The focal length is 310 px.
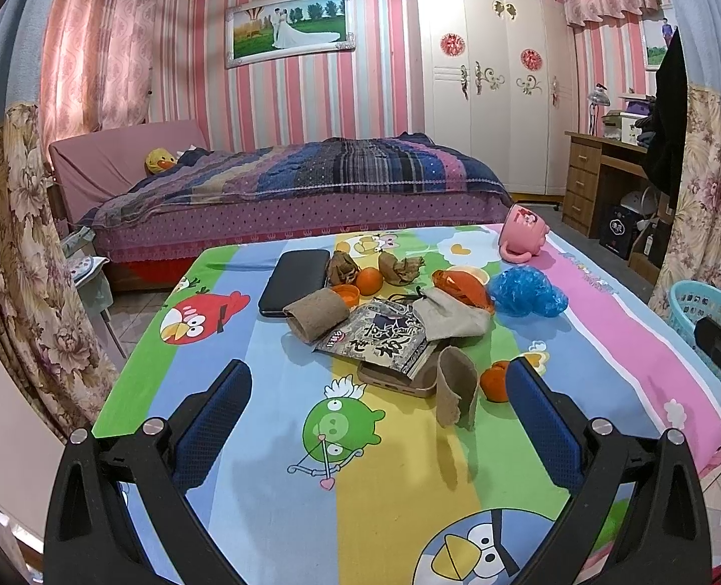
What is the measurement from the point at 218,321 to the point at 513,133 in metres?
2.749

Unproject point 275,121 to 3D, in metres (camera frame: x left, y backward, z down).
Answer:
(0.880, -2.684, -1.696)

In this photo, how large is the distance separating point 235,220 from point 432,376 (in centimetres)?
115.2

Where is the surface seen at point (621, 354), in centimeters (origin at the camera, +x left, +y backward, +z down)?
(-28.7, -24.8, 7.5)

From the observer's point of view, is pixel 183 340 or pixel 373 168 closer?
pixel 183 340

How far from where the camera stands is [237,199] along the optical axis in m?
1.144

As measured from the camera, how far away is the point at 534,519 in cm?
14.1

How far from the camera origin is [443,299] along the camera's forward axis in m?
0.306

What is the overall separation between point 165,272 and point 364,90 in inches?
96.32

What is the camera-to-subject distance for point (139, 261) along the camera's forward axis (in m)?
1.275

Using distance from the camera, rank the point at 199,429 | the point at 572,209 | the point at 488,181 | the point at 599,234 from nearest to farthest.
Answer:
the point at 199,429 < the point at 488,181 < the point at 599,234 < the point at 572,209

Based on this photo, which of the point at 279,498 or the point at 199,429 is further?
the point at 279,498

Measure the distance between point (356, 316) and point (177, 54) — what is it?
348.7 cm

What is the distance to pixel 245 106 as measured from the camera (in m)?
2.573

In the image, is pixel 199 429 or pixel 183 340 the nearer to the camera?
pixel 199 429

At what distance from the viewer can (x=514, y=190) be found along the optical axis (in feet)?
8.061

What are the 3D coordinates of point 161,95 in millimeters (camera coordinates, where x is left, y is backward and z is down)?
(1866, -1966, -1763)

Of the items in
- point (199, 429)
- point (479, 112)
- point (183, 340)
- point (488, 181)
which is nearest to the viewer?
point (199, 429)

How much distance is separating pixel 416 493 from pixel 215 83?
11.634ft

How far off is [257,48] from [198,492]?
3.410m

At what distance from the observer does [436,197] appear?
1138 mm

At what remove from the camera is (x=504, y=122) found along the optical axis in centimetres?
214.3

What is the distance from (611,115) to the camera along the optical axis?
1.468 meters
